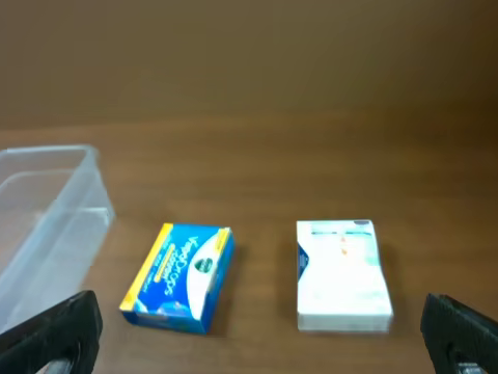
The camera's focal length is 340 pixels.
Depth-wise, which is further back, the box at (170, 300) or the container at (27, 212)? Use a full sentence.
Between the box at (170, 300) and the container at (27, 212), the one lying at greater depth is the container.

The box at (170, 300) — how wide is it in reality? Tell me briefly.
In reality, the box at (170, 300) is 8.4 centimeters wide.

